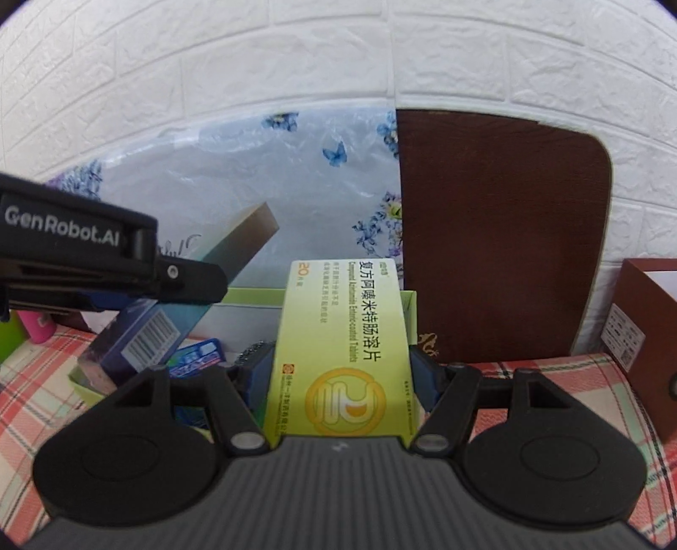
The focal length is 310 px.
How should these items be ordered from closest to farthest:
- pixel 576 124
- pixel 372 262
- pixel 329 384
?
pixel 329 384 < pixel 372 262 < pixel 576 124

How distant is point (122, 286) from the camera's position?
70mm

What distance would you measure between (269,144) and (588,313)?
37.9 centimetres

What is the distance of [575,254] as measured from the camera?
24.0 centimetres

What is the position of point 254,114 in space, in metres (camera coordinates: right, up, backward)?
(-0.074, 0.140, -0.244)

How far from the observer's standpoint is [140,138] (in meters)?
0.270

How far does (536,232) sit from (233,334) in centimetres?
31.9

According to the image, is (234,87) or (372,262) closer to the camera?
(372,262)

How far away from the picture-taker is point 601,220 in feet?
0.728

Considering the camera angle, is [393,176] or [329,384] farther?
[393,176]

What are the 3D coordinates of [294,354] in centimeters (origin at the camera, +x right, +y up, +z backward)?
(-1.9, -3.5, -13.3)

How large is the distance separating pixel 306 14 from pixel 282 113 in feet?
0.328

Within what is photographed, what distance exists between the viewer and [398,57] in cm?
21.5

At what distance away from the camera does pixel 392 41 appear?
0.209 m

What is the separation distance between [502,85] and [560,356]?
295 millimetres

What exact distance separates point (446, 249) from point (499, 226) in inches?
2.06

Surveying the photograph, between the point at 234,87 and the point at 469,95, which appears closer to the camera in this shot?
the point at 469,95

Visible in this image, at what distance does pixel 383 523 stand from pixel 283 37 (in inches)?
12.20

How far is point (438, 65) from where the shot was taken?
0.698ft

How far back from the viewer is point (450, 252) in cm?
26.1

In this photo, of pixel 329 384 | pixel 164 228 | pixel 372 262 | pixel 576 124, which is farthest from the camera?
pixel 164 228

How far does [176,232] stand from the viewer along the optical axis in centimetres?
28.8

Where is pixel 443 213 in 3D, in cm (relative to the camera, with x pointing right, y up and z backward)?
(8.6, 5.0, -24.7)
